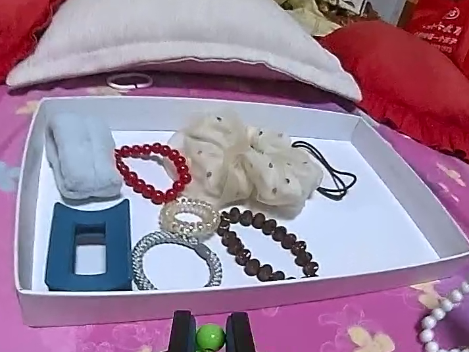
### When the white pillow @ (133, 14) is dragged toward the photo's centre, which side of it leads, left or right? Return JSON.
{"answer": "right"}

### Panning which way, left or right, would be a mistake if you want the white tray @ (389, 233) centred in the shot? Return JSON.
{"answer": "left"}

